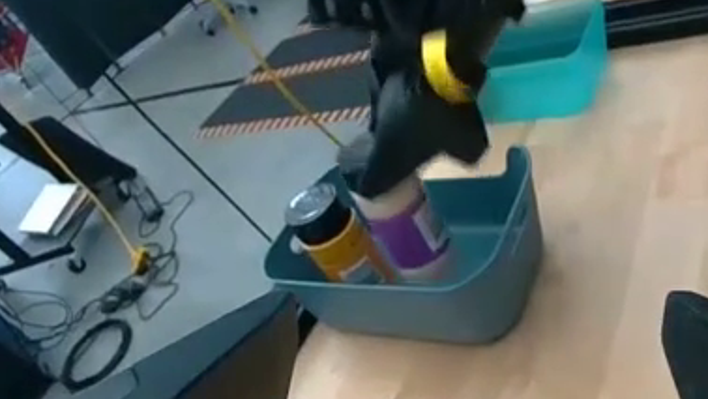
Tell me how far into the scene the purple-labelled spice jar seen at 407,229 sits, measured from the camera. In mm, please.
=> 403 millimeters
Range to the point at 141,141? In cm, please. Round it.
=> 393 centimeters
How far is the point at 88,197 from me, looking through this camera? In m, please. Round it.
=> 3.10 meters
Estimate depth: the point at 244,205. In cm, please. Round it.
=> 268 centimeters
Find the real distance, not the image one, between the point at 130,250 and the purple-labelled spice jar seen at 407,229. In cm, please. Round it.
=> 262 centimeters
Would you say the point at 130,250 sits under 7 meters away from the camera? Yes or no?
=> yes
